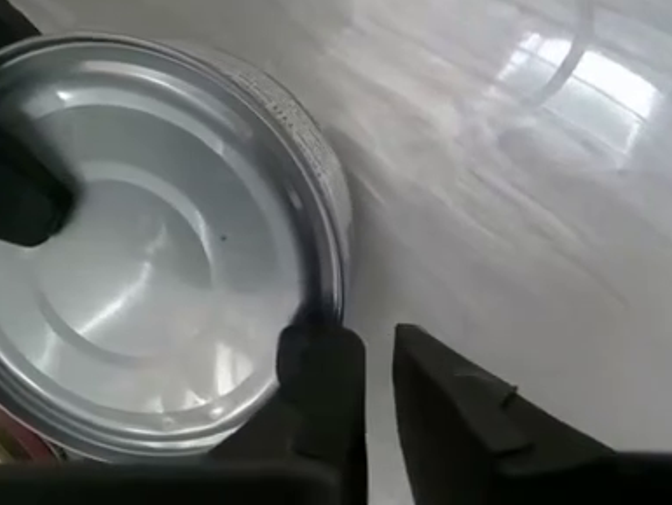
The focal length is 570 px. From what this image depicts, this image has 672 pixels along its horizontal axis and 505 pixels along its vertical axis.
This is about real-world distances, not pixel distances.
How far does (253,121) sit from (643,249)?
7.7cm

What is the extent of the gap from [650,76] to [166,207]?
96 millimetres

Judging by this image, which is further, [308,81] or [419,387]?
[308,81]

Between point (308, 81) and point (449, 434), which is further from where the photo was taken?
point (308, 81)

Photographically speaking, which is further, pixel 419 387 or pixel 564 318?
pixel 564 318

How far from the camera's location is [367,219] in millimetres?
129

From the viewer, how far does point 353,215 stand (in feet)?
0.42

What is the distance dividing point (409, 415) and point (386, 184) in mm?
54

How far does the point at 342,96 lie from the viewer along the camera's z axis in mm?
130

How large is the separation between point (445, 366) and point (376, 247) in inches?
1.90

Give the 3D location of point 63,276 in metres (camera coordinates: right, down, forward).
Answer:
(-0.060, 0.005, 0.122)

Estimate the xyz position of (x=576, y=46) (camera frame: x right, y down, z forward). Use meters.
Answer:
(0.047, -0.040, 0.111)

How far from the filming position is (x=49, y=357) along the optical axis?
0.412 ft

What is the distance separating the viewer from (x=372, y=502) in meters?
0.13

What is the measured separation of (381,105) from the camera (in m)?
0.13

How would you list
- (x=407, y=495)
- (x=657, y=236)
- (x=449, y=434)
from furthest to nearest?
(x=407, y=495) > (x=657, y=236) > (x=449, y=434)

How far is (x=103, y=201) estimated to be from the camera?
0.379ft

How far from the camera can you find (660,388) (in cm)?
10.7

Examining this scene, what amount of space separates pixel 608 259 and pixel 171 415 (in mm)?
95

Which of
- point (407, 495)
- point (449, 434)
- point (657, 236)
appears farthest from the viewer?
point (407, 495)

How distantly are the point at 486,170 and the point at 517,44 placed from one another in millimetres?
26

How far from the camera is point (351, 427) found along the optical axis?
68 millimetres

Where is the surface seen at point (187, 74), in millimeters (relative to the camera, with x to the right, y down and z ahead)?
(-26, -32, 100)
